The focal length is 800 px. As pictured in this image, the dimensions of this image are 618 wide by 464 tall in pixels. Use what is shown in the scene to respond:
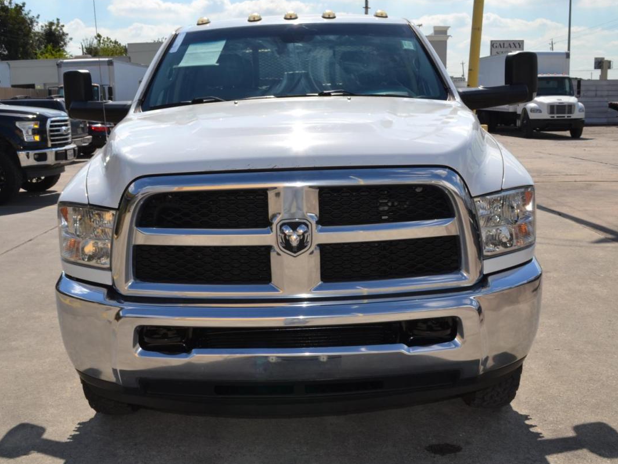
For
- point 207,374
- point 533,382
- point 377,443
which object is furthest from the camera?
point 533,382

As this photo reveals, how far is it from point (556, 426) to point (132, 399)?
194 centimetres

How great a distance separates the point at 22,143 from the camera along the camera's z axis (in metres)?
11.8

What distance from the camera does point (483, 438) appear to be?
11.7ft

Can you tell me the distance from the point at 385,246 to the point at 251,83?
1.78m

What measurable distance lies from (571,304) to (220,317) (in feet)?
12.0

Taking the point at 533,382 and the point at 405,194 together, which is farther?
the point at 533,382

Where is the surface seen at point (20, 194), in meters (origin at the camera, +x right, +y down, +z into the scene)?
(-4.86, -0.64, 13.41)

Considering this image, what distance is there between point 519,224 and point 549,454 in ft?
3.36

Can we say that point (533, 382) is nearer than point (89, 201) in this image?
No

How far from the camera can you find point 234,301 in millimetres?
2864

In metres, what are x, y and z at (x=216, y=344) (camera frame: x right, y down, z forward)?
(-0.33, 0.41, 2.87)

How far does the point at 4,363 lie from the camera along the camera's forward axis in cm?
467

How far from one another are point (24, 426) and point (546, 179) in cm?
1163

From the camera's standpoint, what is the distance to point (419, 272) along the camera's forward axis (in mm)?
2954

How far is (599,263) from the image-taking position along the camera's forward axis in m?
7.07

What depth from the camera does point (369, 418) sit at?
3807 millimetres

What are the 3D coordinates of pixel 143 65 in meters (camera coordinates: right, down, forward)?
(-8.29, -8.34, 40.24)

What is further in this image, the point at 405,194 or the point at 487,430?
the point at 487,430

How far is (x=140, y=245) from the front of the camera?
2931 mm

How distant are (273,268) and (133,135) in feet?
3.33

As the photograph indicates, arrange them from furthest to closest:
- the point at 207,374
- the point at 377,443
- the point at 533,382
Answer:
1. the point at 533,382
2. the point at 377,443
3. the point at 207,374

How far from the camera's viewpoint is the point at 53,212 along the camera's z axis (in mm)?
10931
